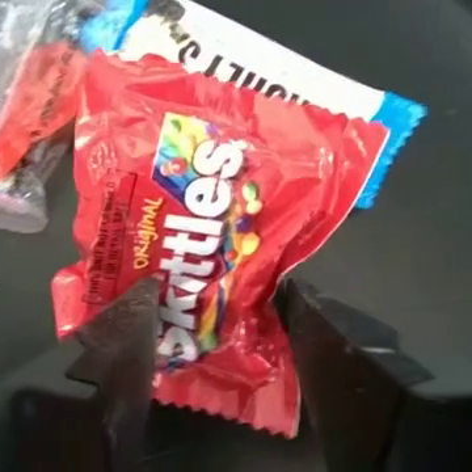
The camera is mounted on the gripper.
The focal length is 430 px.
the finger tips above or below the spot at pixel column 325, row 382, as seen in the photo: above
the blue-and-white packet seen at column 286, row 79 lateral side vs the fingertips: right
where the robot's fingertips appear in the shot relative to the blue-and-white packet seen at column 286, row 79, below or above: below
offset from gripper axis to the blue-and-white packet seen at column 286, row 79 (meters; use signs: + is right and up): (0.02, 0.05)
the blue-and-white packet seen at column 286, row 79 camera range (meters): 0.10
